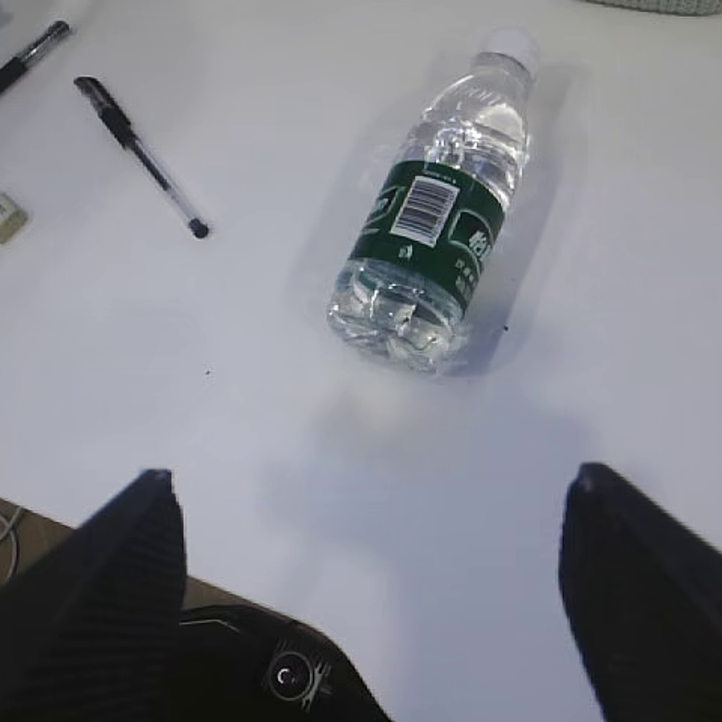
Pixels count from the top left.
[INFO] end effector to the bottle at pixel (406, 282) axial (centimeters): 19.8
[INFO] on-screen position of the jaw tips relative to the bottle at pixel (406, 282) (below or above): below
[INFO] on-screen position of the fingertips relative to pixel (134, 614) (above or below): above
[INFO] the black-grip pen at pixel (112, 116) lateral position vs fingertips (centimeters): left: 14.9
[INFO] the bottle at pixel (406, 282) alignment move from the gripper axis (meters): right: 0.021, then down: 0.039
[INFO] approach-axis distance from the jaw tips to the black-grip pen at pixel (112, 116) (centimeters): 37.2
